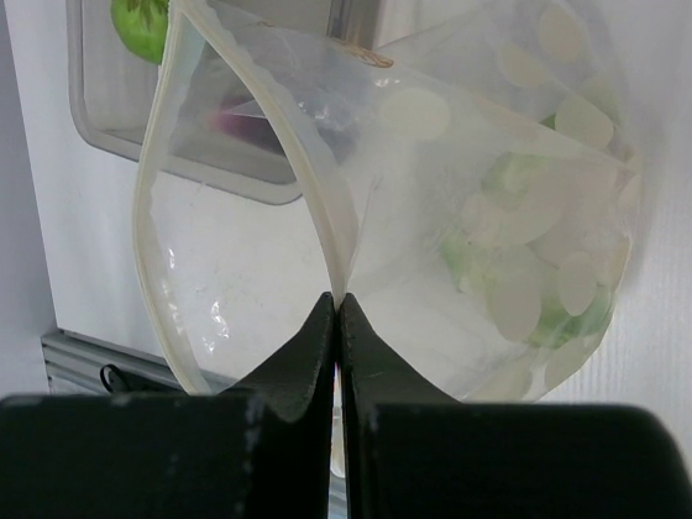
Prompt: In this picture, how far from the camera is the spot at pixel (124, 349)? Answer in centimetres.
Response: Roughly 67.6 cm

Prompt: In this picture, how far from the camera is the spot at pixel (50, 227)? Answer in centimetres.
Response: Roughly 73.1 cm

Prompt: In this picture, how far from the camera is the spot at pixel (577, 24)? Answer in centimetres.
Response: Roughly 32.1 cm

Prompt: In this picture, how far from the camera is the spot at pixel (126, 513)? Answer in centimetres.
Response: Roughly 3.1 cm

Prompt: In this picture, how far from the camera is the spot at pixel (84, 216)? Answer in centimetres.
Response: Roughly 67.1 cm

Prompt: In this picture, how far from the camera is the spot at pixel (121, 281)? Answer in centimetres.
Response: Roughly 64.9 cm

